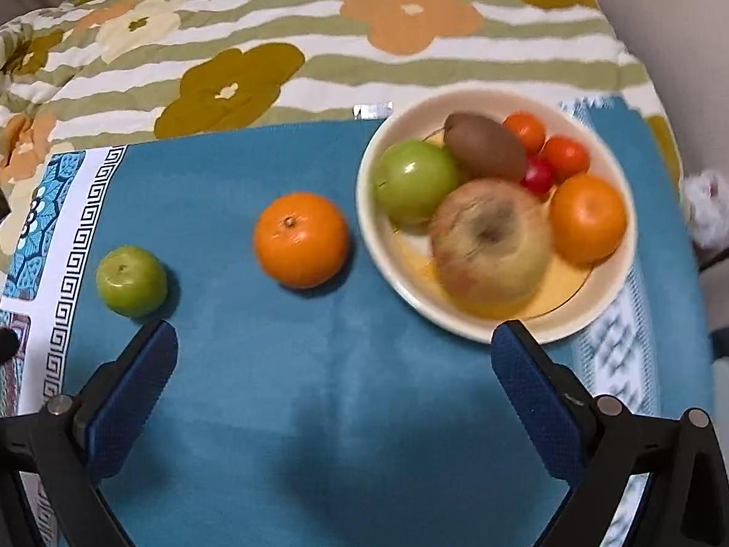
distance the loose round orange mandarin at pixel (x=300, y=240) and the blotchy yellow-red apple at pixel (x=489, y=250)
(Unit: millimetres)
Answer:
approximately 105 millimetres
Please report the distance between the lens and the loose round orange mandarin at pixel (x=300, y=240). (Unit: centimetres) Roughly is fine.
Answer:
approximately 22 centimetres
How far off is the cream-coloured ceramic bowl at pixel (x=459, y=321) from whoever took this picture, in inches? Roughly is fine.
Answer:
approximately 7 inches
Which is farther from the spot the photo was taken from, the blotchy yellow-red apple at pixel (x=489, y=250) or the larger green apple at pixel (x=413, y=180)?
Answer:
the larger green apple
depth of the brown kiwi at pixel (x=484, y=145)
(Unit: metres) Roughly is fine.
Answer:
approximately 0.21 metres
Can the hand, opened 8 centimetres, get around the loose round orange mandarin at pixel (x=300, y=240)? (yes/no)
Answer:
yes
